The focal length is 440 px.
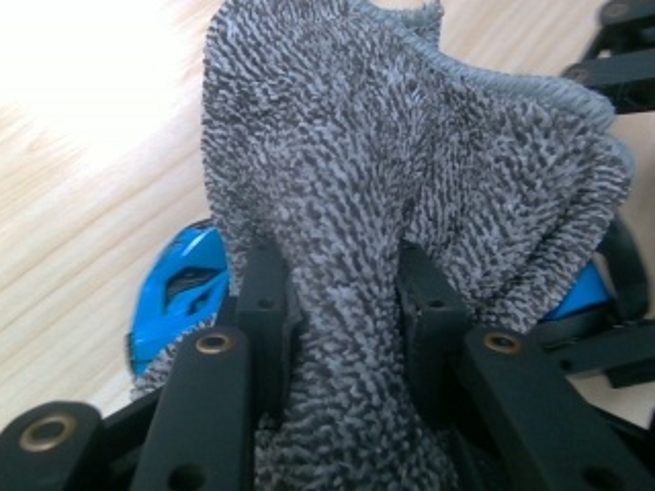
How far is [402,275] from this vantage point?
0.09 metres

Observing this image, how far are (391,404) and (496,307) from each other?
3.6cm

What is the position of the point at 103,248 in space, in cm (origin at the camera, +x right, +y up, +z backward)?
(-8.4, -0.1, -15.9)

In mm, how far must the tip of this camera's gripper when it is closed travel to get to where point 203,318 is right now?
41

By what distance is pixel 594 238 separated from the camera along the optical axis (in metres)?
0.10

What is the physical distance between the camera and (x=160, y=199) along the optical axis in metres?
0.17

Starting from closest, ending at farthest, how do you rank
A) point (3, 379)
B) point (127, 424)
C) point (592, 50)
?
point (127, 424)
point (3, 379)
point (592, 50)

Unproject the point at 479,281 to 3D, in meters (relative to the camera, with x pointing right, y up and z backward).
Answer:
(0.033, -0.008, -0.099)

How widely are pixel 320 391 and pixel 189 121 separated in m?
0.15

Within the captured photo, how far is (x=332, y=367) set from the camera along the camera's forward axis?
3.02 inches

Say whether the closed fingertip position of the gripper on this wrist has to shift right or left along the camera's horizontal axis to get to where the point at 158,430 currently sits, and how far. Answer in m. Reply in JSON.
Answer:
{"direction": "left", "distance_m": 0.021}

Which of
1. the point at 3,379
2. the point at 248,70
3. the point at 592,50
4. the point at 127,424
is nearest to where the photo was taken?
the point at 127,424

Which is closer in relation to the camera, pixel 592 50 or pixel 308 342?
pixel 308 342

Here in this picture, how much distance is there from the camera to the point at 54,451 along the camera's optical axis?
50 mm

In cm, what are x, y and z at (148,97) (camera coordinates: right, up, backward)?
(-8.2, 6.8, -19.5)

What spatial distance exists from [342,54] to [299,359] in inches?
2.66

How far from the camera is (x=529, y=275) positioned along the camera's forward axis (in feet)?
0.33

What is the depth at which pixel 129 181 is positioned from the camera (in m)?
0.17

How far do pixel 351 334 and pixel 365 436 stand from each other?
17 mm

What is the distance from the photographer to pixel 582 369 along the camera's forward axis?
124 mm

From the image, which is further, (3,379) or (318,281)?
(3,379)

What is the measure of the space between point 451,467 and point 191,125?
6.49 inches

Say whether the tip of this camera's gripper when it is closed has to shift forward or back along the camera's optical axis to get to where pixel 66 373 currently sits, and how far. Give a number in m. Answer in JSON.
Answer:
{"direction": "forward", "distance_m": 0.025}

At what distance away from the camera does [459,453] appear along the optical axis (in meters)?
0.07

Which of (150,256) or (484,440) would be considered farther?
(150,256)

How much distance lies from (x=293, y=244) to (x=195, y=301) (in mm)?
58

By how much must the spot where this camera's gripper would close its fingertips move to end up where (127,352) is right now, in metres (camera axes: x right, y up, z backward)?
(-0.060, -0.025, -0.013)
